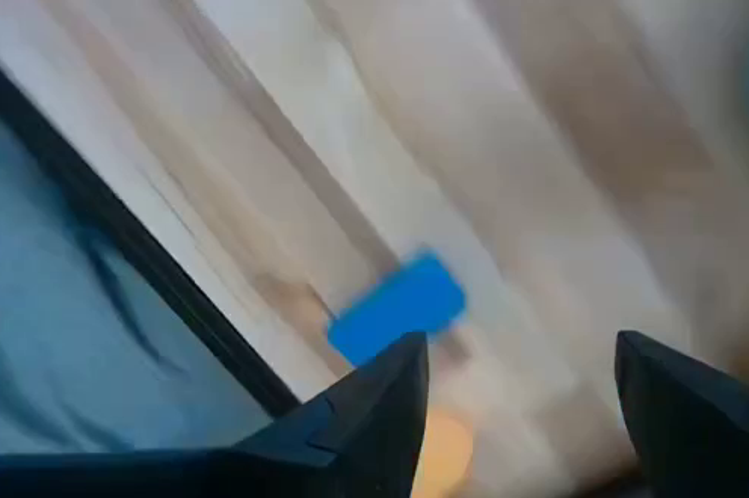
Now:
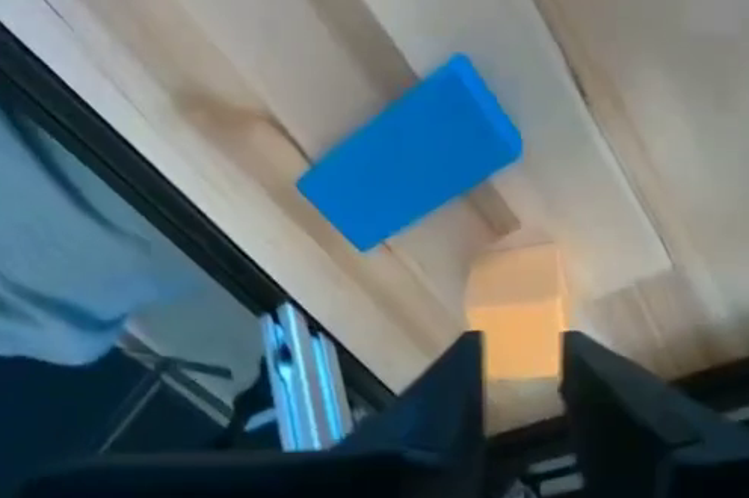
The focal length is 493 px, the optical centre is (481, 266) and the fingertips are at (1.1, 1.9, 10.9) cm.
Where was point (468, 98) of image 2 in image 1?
[436, 280]
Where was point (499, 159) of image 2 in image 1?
[451, 310]
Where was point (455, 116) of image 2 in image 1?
[425, 287]
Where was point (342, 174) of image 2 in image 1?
[354, 324]
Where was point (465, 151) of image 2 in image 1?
[431, 306]
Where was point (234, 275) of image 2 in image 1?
[269, 394]
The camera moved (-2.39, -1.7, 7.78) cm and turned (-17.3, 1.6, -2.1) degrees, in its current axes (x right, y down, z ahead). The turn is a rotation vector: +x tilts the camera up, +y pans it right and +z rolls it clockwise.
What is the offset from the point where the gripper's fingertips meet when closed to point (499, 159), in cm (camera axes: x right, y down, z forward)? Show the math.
In image 1: (451, 310)
Lens distortion: small
Corrected for the turn = (451, 310) rotated by (17.3, -1.6, 2.1) degrees = (437, 158)
Parallax in x = 437 − 499 = -62 px
Pixels from centre = 437 − 481 = -44 px
Depth = (focal length × move right − pixels from centre × move ahead) / parallax = (493 × (-2.39) − (-44) × 7.78) / (-62) = (-1178.27 − (-342.32)) / (-62) = -835.95 / (-62) = 13.5 cm
Right of the camera = (x − centre x) × depth / focal length = (499 − 481) × 13.5 / 493 = 0.5 cm
Down from the camera = (y − centre y) × depth / focal length = (159 − 266) × 13.5 / 493 = -2.9 cm
Offset = (right, down, depth) − fingertips = (0.5, -2.9, 13.5) − (1.1, 1.9, 10.9) = (-0.6, -4.8, 2.6) cm
If I closed now, would that point be between the fingertips? no
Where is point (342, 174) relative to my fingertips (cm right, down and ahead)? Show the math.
In image 1: (354, 324)
Lens distortion: small
Corrected for the turn = (354, 324) rotated by (17.3, -1.6, 2.1) degrees = (338, 169)
Parallax in y = 169 − 174 = -5 px, too small to triangulate
Depth by eye ≈ 14.0 cm
Right of the camera = (x − centre x) × depth / focal length = (342 − 481) × 14.0 / 493 = -3.9 cm
Down from the camera = (y − centre y) × depth / focal length = (174 − 266) × 14.0 / 493 = -2.6 cm
Offset = (right, down, depth) − fingertips = (-3.9, -2.6, 14.0) − (1.1, 1.9, 10.9) = (-5.0, -4.5, 3.1) cm
If I closed now, would that point be between the fingertips? no
